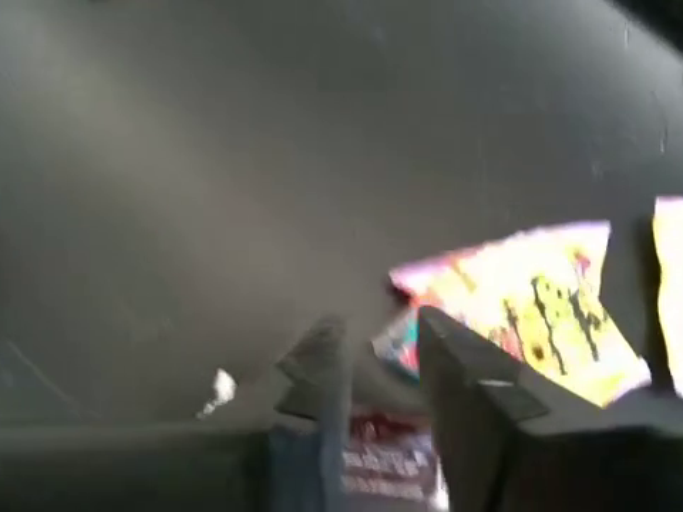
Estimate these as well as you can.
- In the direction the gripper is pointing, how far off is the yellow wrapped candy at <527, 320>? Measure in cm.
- approximately 5.6cm
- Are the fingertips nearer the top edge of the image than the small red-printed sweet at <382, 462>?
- yes
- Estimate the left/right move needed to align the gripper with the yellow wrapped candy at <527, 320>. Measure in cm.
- 6.0cm to the right
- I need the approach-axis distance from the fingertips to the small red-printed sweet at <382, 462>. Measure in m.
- approximately 0.030m
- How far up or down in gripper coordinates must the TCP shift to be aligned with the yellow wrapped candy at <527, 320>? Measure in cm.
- 2.7cm down
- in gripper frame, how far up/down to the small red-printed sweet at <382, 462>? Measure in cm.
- 6.9cm down
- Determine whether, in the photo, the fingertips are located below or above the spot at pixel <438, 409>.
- above
